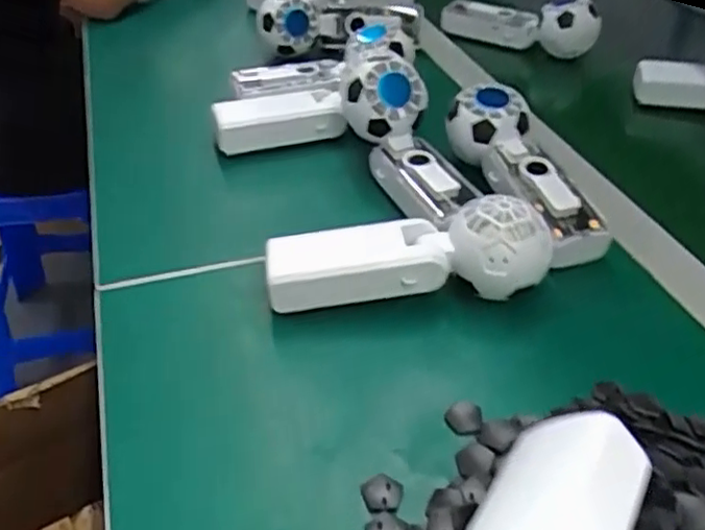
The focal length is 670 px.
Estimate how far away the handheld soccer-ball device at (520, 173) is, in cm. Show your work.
Edges: (464, 88), (580, 264)
Actual span ≈ 15.1 cm
Span in the image = √((580 - 464)² + (264 - 88)²) = 211 px
Distance = focal length × actual span / span in the image = 670 × 15.1 / 211 = 47.9 cm
